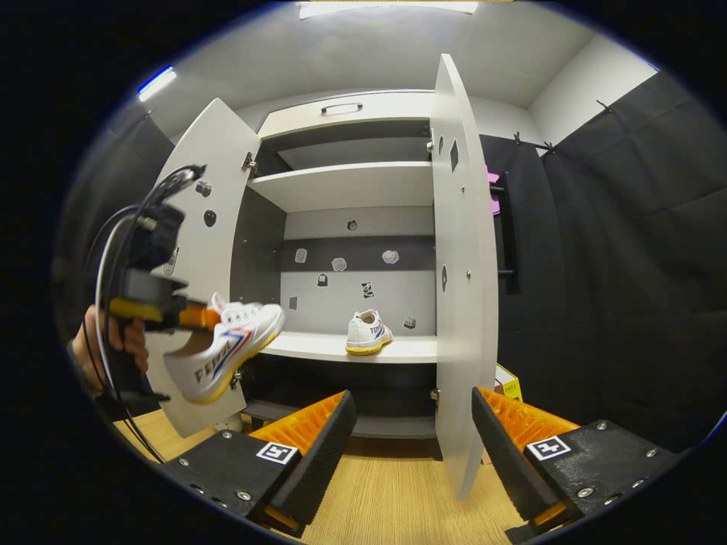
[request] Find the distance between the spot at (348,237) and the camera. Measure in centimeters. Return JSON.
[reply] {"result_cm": 80.0}
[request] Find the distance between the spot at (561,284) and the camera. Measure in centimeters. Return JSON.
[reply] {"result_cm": 71.0}
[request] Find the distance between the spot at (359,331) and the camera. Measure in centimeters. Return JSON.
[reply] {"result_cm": 45.0}
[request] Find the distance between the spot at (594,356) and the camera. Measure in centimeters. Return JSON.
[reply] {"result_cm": 52.5}
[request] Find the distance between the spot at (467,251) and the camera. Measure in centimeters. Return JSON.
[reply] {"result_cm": 21.6}
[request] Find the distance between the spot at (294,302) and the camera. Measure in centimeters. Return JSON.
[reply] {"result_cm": 80.1}
